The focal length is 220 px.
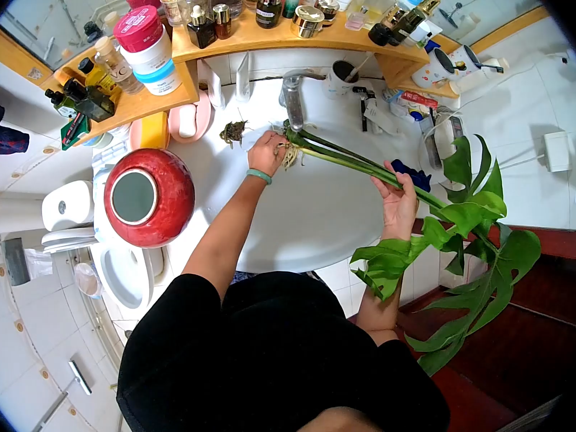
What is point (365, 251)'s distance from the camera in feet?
1.200

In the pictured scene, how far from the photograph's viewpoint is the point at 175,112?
0.471 m

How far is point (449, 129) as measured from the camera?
53.1 centimetres

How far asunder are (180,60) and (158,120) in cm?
29.5

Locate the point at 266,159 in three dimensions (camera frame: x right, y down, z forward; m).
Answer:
(-0.050, -0.131, 0.500)

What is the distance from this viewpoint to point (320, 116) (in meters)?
0.607

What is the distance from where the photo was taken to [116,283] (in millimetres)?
949

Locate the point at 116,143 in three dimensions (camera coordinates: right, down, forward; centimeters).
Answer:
(-48.4, -20.7, 46.4)

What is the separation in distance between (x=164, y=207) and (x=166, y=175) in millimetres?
57

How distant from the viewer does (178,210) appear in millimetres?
387

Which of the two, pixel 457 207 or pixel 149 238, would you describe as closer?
pixel 457 207

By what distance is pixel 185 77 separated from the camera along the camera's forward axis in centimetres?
26.4

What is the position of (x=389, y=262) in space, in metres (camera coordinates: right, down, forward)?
(0.160, 0.073, 0.320)

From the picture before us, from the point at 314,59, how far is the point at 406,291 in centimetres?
186.6

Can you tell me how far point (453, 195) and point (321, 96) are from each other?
47.6 cm

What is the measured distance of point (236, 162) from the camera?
60.3cm

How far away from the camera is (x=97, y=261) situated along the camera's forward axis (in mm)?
876

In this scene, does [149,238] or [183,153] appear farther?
[183,153]

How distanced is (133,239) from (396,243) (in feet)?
1.757

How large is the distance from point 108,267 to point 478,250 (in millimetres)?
1609
